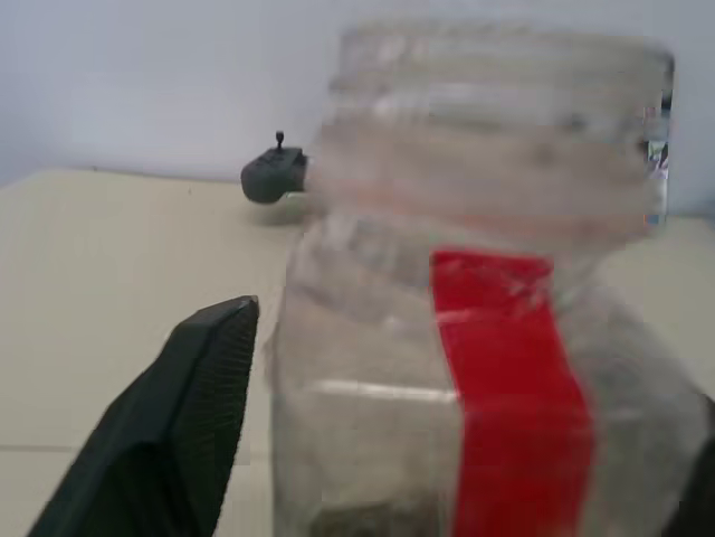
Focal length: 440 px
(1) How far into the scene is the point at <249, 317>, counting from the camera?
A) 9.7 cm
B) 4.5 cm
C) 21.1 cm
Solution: A) 9.7 cm
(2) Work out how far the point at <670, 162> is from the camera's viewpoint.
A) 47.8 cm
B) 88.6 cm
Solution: A) 47.8 cm
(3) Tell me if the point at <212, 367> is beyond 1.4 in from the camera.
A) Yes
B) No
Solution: A) Yes
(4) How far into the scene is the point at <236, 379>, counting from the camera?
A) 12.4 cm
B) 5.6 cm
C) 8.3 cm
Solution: C) 8.3 cm
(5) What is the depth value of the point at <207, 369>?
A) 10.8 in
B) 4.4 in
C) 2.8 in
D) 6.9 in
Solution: C) 2.8 in
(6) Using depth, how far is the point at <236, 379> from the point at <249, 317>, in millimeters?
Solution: 17 mm
